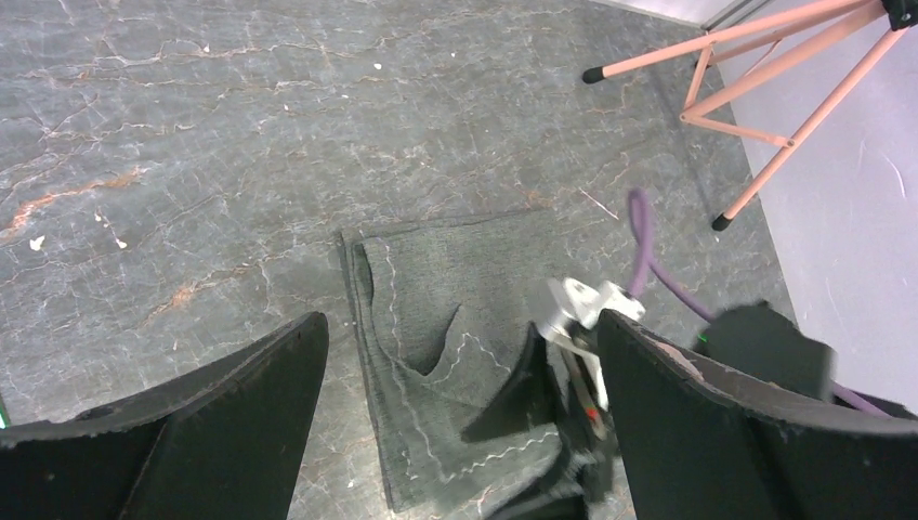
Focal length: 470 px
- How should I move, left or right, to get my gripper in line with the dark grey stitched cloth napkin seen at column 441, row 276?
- Left
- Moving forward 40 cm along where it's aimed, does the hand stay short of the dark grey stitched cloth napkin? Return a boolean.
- False
